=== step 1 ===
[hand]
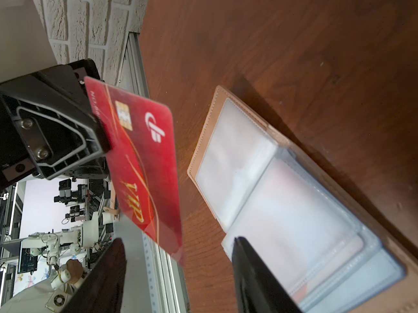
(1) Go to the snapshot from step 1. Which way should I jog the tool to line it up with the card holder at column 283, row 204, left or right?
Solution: Right.
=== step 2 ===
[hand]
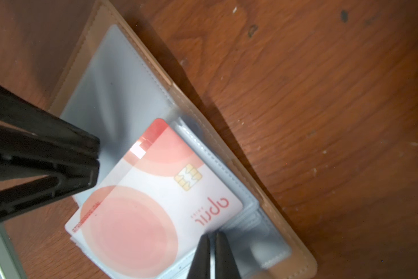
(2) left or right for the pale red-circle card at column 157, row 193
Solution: Left.
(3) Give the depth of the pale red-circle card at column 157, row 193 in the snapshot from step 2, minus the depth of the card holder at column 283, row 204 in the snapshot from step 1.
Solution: -4.1 cm.
